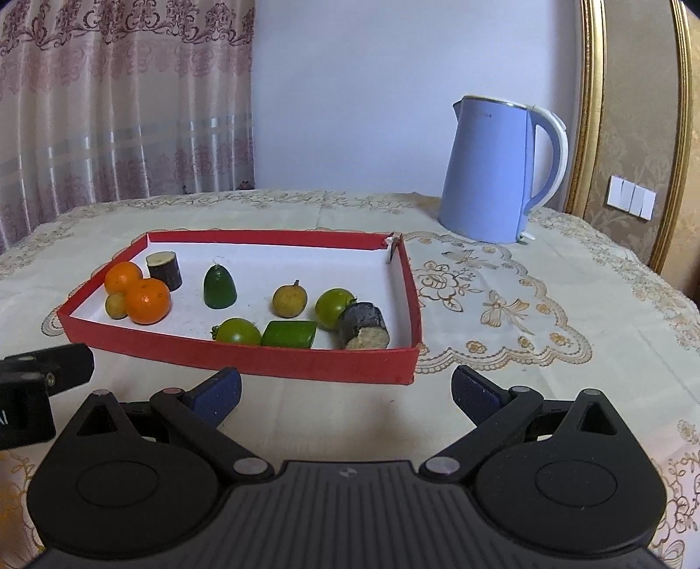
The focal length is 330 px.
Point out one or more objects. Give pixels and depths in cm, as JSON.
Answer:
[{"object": "green block", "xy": [290, 334], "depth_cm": 21.9}]

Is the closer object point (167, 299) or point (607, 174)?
point (167, 299)

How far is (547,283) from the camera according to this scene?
370 millimetres

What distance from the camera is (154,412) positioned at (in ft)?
0.25

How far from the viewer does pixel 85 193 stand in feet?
2.33

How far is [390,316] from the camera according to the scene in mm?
294

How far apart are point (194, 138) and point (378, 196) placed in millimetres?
863

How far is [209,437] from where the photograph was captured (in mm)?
64

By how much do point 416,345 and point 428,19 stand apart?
113.0 cm

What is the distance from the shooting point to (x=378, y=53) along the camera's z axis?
920 millimetres

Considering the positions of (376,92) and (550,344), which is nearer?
(550,344)

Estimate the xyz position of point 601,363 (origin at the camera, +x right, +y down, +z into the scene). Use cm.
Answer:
(24.4, 7.0, 23.9)

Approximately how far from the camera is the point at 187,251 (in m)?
0.37

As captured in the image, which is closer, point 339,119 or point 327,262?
point 327,262

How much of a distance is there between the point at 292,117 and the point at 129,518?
53.10 inches

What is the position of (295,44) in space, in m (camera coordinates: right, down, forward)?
(-0.206, -0.960, 0.993)

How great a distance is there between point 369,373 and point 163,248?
31.4cm

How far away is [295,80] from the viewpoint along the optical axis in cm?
107.1
